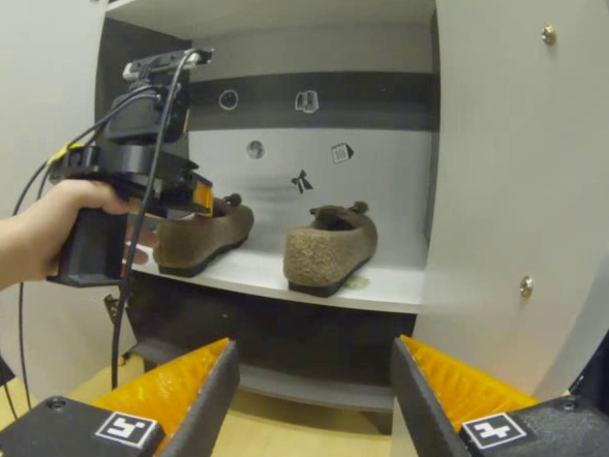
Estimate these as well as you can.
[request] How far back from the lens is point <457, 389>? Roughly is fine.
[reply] 98 millimetres from the camera.
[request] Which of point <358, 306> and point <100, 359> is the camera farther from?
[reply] Farther: point <100, 359>
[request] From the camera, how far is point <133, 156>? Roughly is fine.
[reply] About 210 millimetres from the camera.
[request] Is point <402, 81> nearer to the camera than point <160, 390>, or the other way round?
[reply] Point <160, 390>, I think.
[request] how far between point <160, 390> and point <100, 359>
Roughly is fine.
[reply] Just about 476 millimetres.
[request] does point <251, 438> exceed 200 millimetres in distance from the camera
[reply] Yes.
